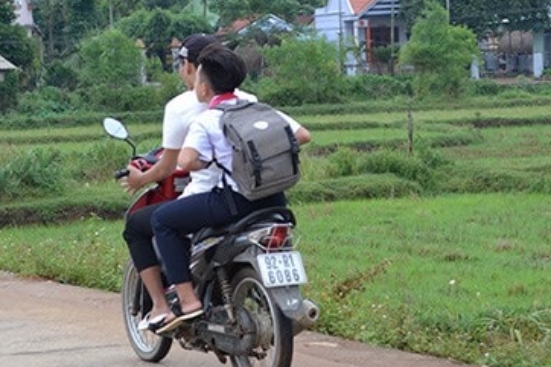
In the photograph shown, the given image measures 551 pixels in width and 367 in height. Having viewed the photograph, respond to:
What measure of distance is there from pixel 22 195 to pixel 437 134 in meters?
16.1

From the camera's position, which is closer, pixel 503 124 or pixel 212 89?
pixel 212 89

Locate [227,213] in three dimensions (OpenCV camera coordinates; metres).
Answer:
(-0.25, 0.16, 7.54)

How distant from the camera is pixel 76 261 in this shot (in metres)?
12.9

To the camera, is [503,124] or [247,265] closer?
[247,265]

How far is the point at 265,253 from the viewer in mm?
7203

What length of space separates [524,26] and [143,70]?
24502mm

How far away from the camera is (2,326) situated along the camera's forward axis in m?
9.84

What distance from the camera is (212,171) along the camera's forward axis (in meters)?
7.65

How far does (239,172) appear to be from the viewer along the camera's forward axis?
7.31m

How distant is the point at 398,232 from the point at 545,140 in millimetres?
17134

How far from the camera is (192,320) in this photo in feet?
25.6

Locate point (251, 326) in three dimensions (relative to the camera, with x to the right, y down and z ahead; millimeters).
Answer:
(-120, 732, 7426)

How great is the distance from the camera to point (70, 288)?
1209cm

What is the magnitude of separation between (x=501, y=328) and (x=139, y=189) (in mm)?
2808

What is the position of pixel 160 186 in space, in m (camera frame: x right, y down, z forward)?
(-0.65, 0.02, 8.18)

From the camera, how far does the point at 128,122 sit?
48.0 metres

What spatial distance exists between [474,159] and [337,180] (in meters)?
6.74

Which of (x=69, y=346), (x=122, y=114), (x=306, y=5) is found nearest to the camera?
(x=69, y=346)

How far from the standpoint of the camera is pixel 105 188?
23620mm

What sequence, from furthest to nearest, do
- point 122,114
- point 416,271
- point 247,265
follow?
point 122,114
point 416,271
point 247,265

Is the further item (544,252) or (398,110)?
(398,110)

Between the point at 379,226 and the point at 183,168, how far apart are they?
10.7 m
